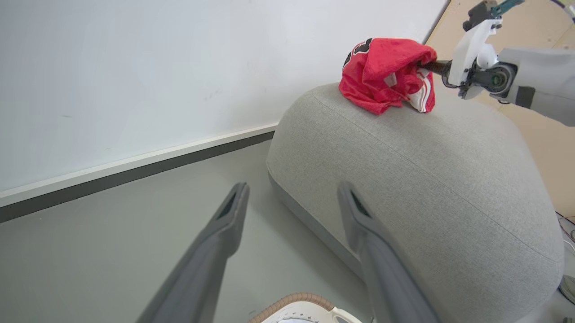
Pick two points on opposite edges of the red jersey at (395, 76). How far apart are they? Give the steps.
Real size ≈ 16.9 cm
Opposite edges: (342, 75), (432, 78)
Size in pixels = sqrt((432 - 342)^2 + (78 - 75)^2) = 90 px
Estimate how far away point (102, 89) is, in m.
0.37
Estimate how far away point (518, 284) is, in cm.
28.7
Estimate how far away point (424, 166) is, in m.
0.35
